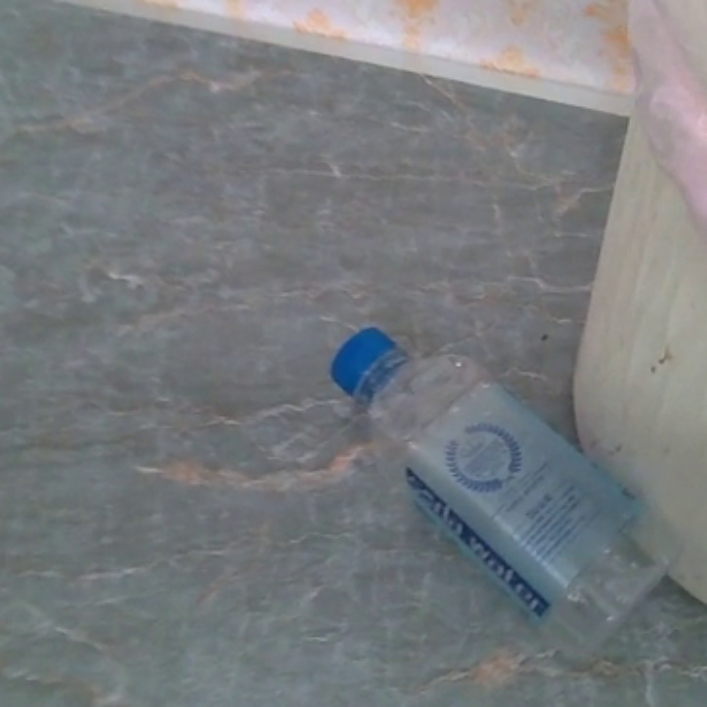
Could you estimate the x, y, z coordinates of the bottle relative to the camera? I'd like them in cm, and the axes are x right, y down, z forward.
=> (6.4, 5.3, 28.1)
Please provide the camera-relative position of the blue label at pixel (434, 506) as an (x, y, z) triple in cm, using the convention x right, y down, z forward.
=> (3.1, 5.7, 30.6)
